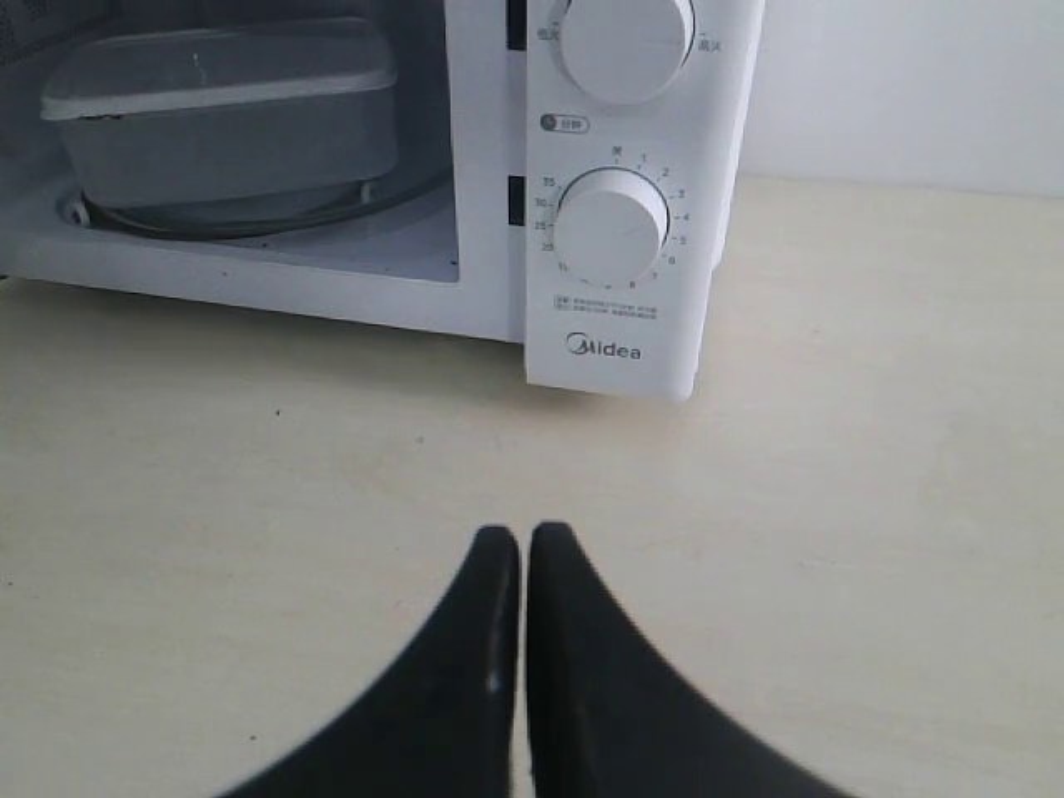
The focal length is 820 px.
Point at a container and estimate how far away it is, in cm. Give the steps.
Pixel: (215, 108)
Endpoints: (59, 130), (393, 97)
Apparent size = √((393 - 59)² + (130 - 97)²) = 336 px
Physical size ≈ 17.3 cm
Distance from the camera = focal length × physical size / apparent size = 820 × 17.3 / 336 = 42.2 cm
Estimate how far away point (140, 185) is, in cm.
45.1
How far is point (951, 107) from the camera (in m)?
0.60
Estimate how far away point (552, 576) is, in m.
0.10
